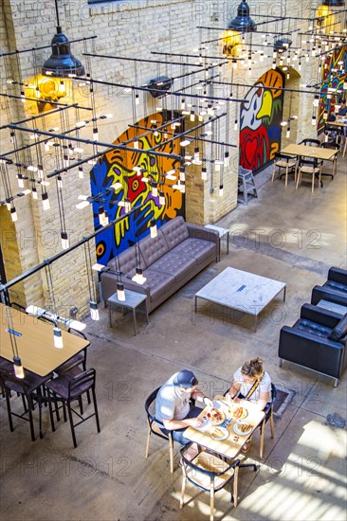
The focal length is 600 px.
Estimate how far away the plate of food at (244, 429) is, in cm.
644.1
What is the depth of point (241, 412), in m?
6.65
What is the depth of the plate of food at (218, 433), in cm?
636.7
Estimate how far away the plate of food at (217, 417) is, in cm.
655.9
